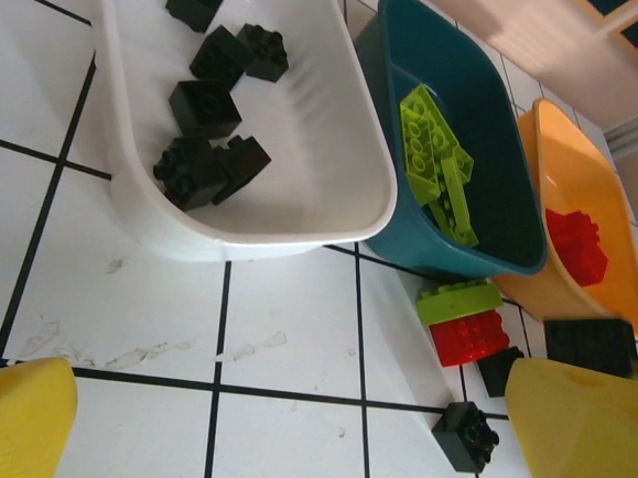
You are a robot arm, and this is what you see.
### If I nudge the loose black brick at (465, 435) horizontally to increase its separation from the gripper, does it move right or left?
Right.

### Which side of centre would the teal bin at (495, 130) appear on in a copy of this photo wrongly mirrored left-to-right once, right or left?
Left.

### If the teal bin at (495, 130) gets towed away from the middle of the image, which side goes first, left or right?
Right.

